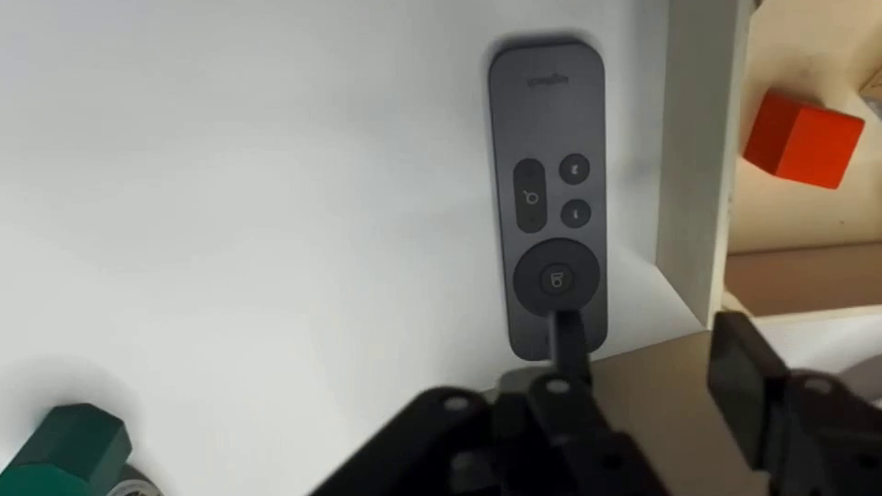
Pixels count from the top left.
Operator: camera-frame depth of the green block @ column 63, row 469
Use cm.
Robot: about 26.5 cm
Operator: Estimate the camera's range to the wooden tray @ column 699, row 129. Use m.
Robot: about 0.247 m
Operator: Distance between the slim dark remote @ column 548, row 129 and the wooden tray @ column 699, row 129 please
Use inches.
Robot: about 2.3 in
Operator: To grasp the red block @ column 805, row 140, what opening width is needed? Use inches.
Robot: about 1.5 in
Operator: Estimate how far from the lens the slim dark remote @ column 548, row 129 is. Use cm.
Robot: about 26.9 cm
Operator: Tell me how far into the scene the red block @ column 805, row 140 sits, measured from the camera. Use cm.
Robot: about 26.0 cm
